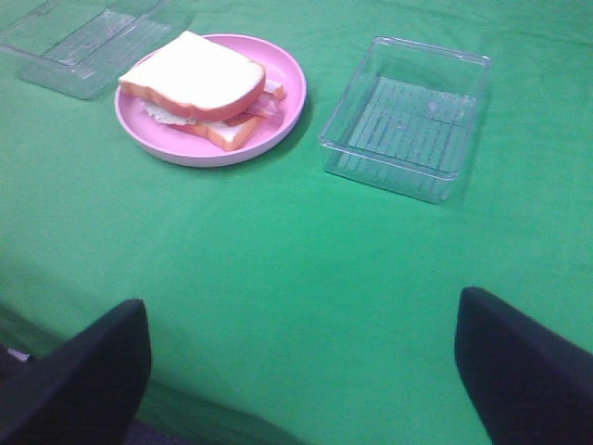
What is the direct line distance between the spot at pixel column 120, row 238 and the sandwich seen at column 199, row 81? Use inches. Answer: approx. 7.0 inches
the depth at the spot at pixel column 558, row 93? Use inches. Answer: approx. 21.3 inches
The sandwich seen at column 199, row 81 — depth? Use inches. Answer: approx. 18.9 inches
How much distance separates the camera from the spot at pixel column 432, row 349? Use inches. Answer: approx. 14.1 inches
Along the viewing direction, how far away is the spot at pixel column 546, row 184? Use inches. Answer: approx. 18.1 inches
